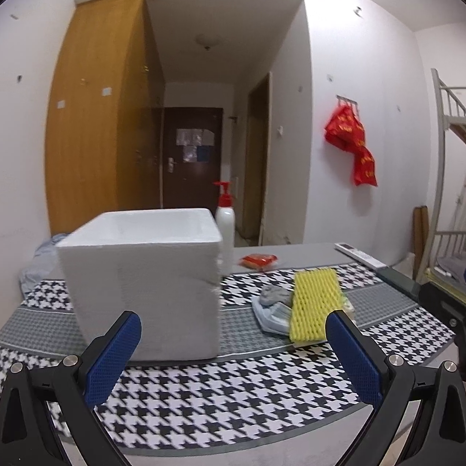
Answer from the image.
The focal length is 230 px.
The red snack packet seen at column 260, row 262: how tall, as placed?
2.7 cm.
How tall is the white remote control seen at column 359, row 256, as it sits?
2.1 cm.
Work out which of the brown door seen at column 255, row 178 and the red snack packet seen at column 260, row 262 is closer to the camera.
The red snack packet.
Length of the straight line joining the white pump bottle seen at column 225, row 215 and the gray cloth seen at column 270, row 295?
18.6 cm.
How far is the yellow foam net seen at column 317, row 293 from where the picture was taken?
30.6 cm.
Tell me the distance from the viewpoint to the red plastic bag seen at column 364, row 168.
135.4 cm.
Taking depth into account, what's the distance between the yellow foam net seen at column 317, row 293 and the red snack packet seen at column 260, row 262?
21.9 cm.
